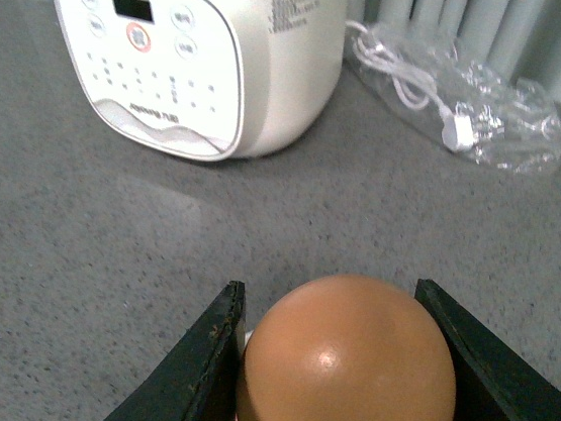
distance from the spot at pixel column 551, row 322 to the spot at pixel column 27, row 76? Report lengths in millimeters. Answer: 557 millimeters.
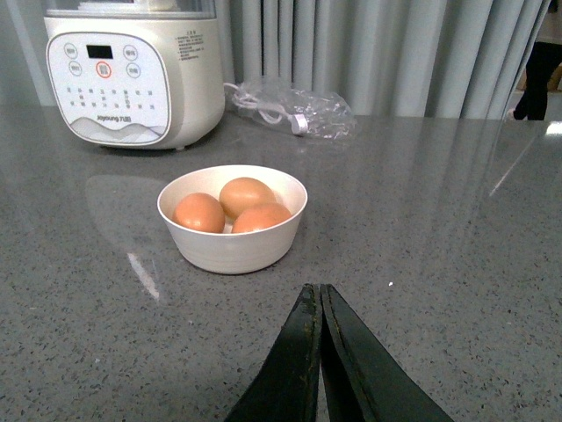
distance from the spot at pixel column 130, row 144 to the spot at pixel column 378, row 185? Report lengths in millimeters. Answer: 319 millimeters.
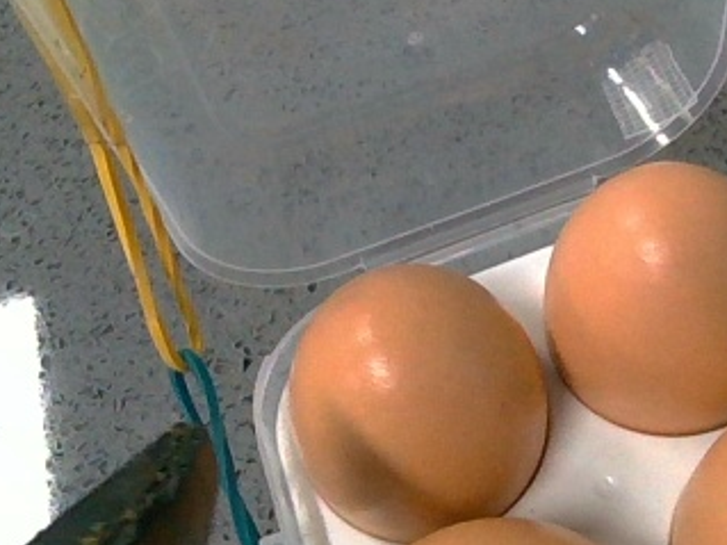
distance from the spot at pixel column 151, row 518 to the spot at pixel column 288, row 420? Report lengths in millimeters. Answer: 71 millimeters.
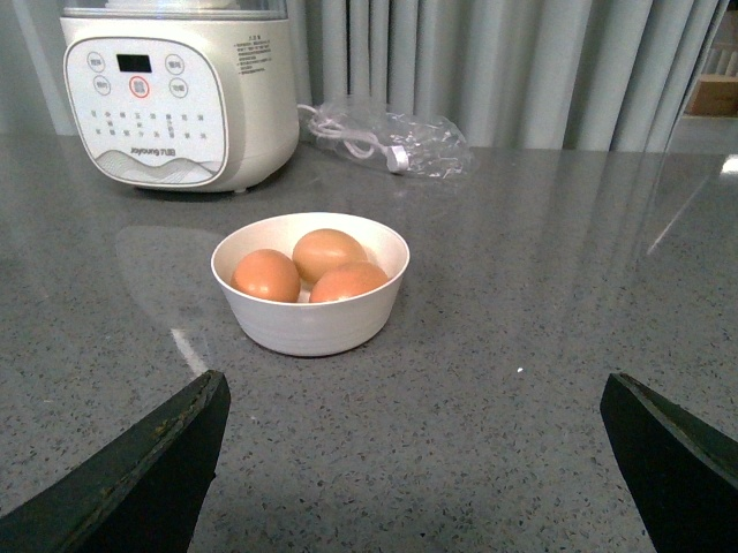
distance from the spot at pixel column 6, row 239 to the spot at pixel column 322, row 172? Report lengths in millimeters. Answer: 324 millimeters.
